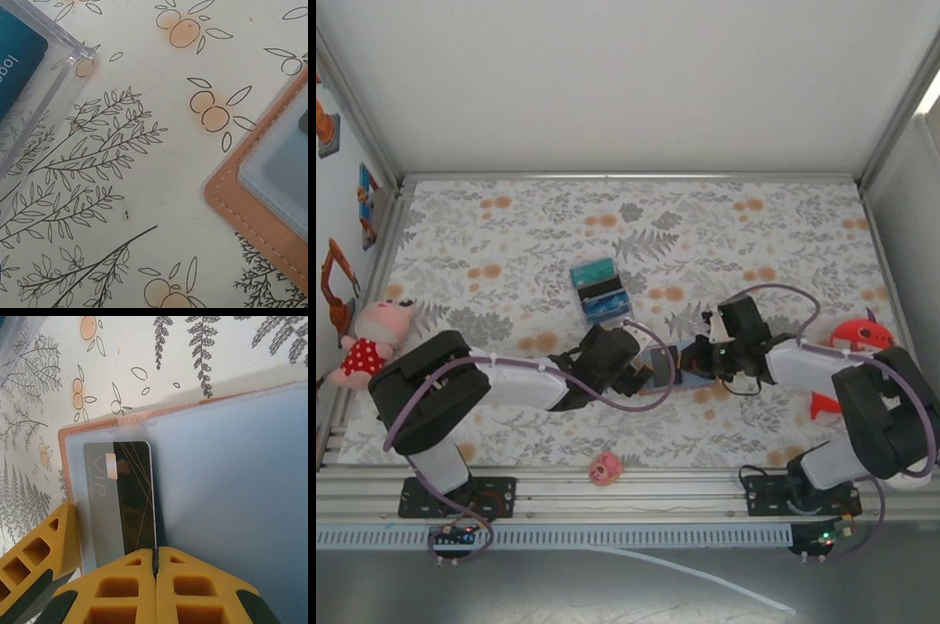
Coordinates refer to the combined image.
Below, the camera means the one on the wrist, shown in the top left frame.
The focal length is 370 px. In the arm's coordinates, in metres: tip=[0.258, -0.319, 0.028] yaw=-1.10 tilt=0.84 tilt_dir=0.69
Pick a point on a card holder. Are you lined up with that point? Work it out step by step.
Card holder: at (280, 242)
Going straight down, the gripper lands at: (190, 254)
Gap right in the image ≈ 0.027 m
Gap up in the image ≈ 0.002 m
Image right, in the arm's axes = (cos(yaw), sin(yaw)) = (cos(-1.10), sin(-1.10)) = (0.454, -0.891)
Image up, in the arm's axes = (-sin(yaw), cos(yaw)) = (0.891, 0.454)
Move = gap right × image right + gap up × image up = 0.027 × (0.454, -0.891) + 0.002 × (0.891, 0.454) = (0.014, -0.023) m
Target = tip + move = (0.258, -0.319) + (0.014, -0.023) = (0.272, -0.342) m
Length of the move = √(0.014² + (-0.023)²) = 0.027 m
Lined up (within 0.02 m)? 0.027 ≥ 0.02, so no
